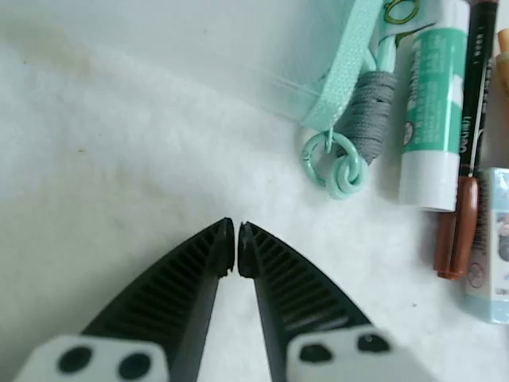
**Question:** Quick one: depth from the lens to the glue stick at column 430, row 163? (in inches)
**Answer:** 5

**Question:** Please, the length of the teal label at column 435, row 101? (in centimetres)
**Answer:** 5

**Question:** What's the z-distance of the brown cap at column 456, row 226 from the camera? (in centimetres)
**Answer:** 14

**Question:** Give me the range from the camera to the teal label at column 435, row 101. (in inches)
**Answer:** 5

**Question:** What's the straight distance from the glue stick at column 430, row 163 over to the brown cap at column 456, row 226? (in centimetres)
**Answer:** 3

